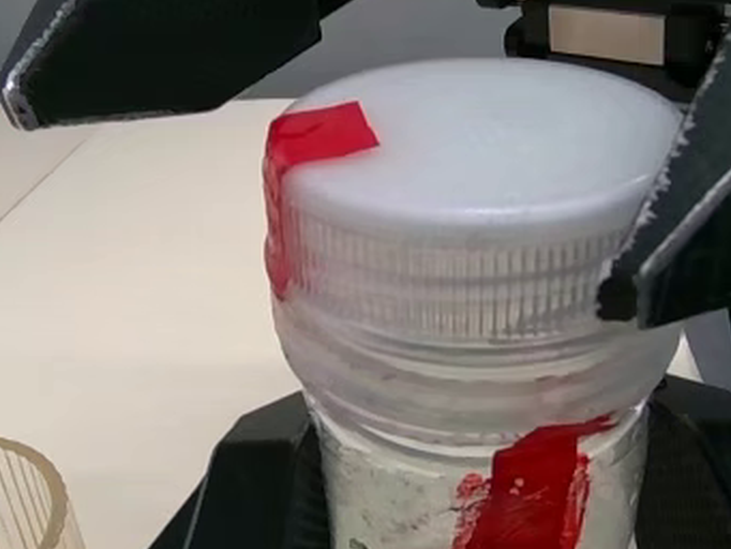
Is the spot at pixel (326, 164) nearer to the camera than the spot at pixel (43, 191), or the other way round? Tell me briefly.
The spot at pixel (326, 164), by the look of it.
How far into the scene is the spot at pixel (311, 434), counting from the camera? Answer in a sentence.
The spot at pixel (311, 434) sits about 0.082m away.
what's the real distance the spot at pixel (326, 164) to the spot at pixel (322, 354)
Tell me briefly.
Somewhere around 0.016m.
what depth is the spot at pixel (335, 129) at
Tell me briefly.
Looks like 0.076m.
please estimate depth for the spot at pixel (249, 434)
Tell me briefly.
Roughly 0.081m from the viewpoint.
